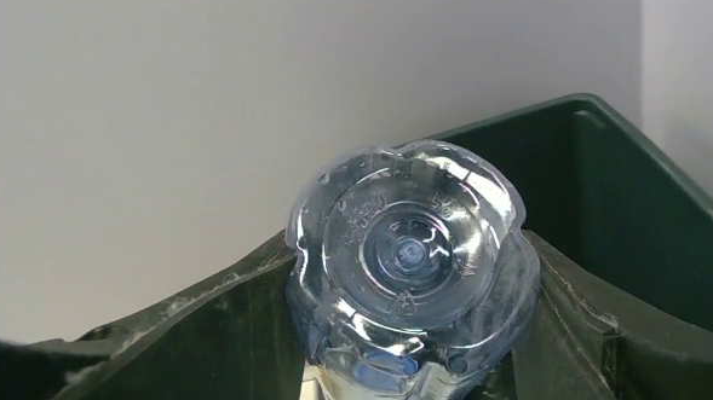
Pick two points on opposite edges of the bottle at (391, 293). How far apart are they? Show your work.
Physical size ≈ 5.4 cm
Edges: (295, 320), (535, 254)
Size in pixels = √((535 − 295)² + (320 − 254)²) = 249 px
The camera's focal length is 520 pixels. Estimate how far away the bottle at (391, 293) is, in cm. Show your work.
Distance from the camera = focal length × physical size / size in pixels = 520 × 5.4 / 249 = 11.3 cm
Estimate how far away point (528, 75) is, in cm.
52.7
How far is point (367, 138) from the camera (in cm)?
53.3
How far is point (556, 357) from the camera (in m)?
0.09
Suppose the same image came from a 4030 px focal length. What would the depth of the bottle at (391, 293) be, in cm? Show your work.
Distance from the camera = focal length × physical size / size in pixels = 4030 × 5.4 / 249 = 87.4 cm
